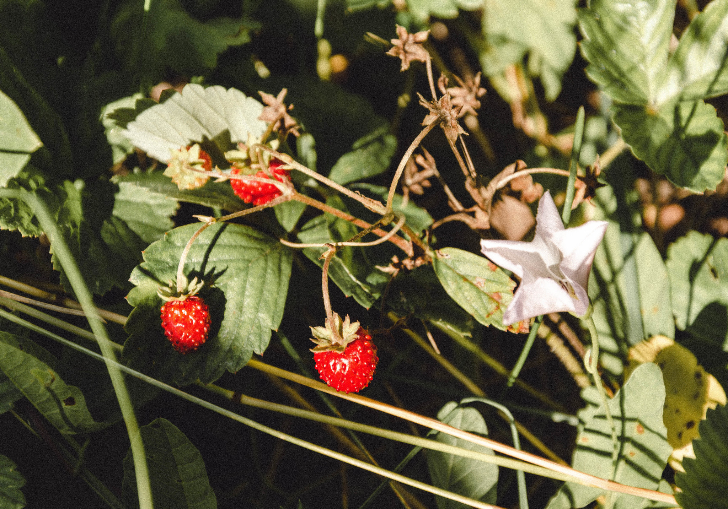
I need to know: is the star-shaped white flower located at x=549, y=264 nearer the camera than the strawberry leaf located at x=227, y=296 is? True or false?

True.

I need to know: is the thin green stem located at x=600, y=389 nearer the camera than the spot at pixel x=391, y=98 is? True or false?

True.

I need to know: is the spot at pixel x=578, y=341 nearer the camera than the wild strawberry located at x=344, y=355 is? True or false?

False.

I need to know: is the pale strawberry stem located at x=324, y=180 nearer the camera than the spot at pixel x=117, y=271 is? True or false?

True.

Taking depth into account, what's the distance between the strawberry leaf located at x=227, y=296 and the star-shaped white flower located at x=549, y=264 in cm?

7.2

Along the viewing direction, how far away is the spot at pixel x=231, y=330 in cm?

14.4

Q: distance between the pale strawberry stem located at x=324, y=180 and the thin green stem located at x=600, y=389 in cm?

7.4

